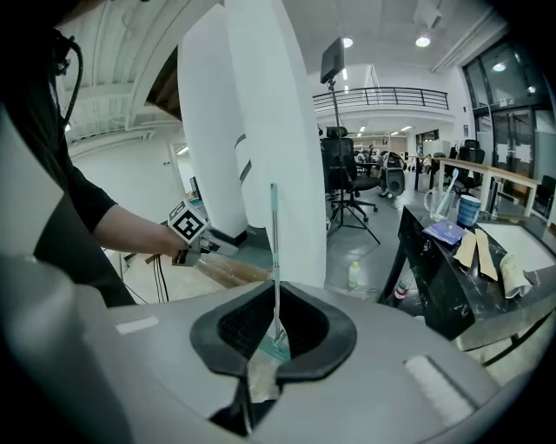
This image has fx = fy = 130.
Is point (318, 166) in excess of 1 m from the lens? (yes/no)
no
How far from the camera would you say point (309, 166) is? Report lengths in m. Just the number.
0.369
Point (248, 219) is it farther from camera than point (294, 110)? (yes/no)
yes
Work out how far point (226, 116) is from the camera's viewpoint. Report lengths in m. Just the number.
1.137
I'd like the distance from the camera to point (163, 199). Report lengths in m. Just the number.
2.742
how far between point (309, 166) and point (163, 199)
Report lengths in m. Just the number.
3.881
